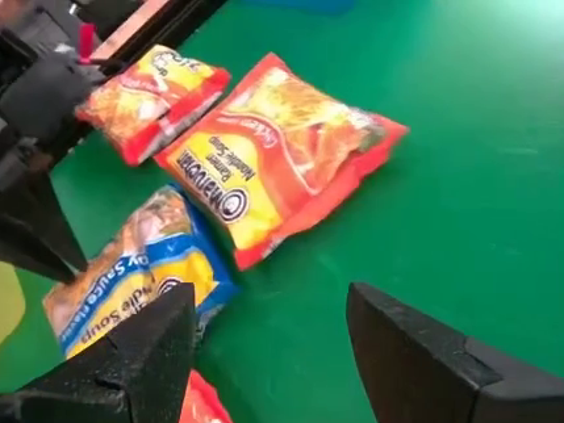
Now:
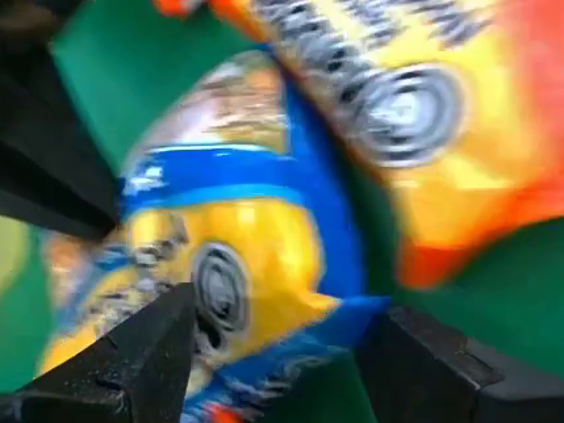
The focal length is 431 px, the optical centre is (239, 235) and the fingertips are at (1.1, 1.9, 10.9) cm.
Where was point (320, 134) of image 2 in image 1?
[200, 220]
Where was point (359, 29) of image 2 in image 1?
[217, 174]
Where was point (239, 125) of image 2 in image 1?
[170, 225]
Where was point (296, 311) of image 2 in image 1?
[206, 290]
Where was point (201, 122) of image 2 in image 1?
[153, 229]
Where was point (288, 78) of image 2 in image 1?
[186, 197]
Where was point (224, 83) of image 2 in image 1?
[157, 206]
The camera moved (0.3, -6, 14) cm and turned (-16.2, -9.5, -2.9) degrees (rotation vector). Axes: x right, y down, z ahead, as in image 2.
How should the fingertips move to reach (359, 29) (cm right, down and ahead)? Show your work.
Match in image 1: (217, 174)
Lens distortion: small
Corrected for the turn = (217, 174) rotated by (16.2, 9.5, 2.9) degrees = (297, 40)
Shift in x = 297 - 359 = -62 px
Pixels from centre = 297 - 239 = 58 px
Depth = (focal length × move right - pixels from centre × move ahead) / shift = (431 × 0.3 - 58 × 14) / (-62) = (129.3 - 812) / (-62) = -682.7 / (-62) = 11.0 cm
Right of the camera = (x - centre x) × depth / focal length = (359 - 239) × 11.0 / 431 = 3.1 cm
Down from the camera = (y - centre y) × depth / focal length = (29 - 235) × 11.0 / 431 = -5.3 cm
Offset = (right, down, depth) - fingertips = (3.1, -5.3, 11.0) - (1.1, 1.9, 10.9) = (2.0, -7.2, 0.1) cm
Between the fingers? no
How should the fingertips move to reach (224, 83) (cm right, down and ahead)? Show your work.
Match in image 1: (157, 206)
Lens distortion: small, but the parallax is too slight for a reliable depth
Depth by eye ≈ 13.4 cm
Right of the camera = (x - centre x) × depth / focal length = (224 - 239) × 13.4 / 431 = -0.5 cm
Down from the camera = (y - centre y) × depth / focal length = (83 - 235) × 13.4 / 431 = -4.7 cm
Offset = (right, down, depth) - fingertips = (-0.5, -4.7, 13.4) - (1.1, 1.9, 10.9) = (-1.6, -6.6, 2.5) cm
Between the fingers? no
